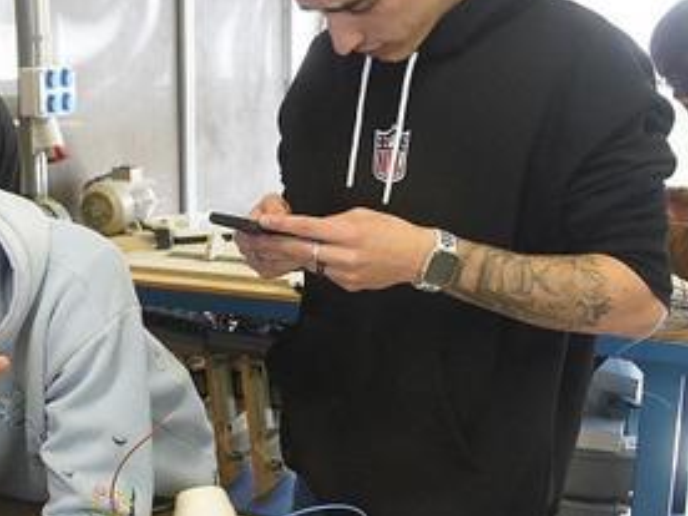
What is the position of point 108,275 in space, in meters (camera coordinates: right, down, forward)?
(-0.26, 0.02, 1.20)

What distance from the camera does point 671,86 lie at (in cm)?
249

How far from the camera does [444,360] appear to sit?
1389 millimetres

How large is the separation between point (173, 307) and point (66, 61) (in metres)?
0.92

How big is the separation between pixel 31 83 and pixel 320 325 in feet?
6.76

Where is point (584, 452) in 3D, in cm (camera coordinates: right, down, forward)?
(61, 51, 302)

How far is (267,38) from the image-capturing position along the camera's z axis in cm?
497

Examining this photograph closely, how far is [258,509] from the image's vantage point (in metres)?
3.24

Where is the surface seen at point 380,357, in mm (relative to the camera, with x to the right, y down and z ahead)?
(40, 126, 1406)

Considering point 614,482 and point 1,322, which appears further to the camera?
point 614,482

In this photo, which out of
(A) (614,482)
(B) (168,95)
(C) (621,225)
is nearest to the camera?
(C) (621,225)

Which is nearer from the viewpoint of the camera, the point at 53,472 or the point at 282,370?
the point at 53,472

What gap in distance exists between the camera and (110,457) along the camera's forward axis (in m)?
1.13

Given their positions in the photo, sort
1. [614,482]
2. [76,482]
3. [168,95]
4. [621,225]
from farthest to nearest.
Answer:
1. [168,95]
2. [614,482]
3. [621,225]
4. [76,482]

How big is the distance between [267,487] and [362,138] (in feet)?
6.68

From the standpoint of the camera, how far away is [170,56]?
415 centimetres

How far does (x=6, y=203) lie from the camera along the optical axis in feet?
3.89

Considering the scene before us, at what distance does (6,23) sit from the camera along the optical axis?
10.5 feet

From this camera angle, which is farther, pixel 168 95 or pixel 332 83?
pixel 168 95

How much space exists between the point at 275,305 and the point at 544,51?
168 cm

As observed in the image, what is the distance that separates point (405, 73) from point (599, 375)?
2038mm

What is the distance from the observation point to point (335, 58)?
1.49 meters

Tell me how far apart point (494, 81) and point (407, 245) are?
0.80ft
